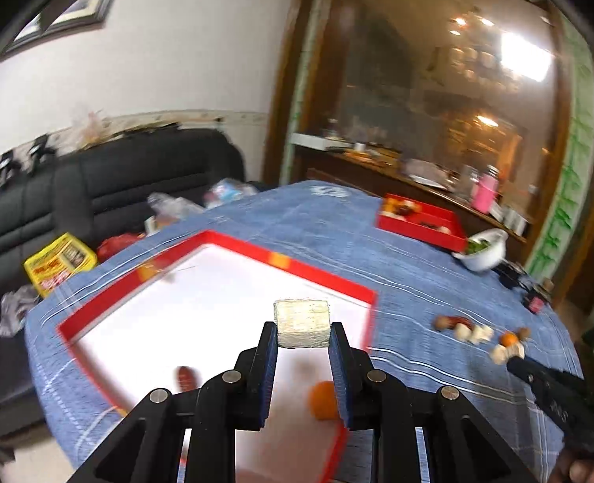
the red-rimmed tray at pixel (218, 241) to the pale block at pixel (302, 324) dist	275 mm.
depth reading for the black sofa at pixel (99, 185)	778 mm.
depth reading for the point at (161, 361)	175 mm.
camera-to-pale block at pixel (302, 324) distance	111 mm.
dist the black sofa at pixel (99, 185) to the point at (98, 229)	193 mm.
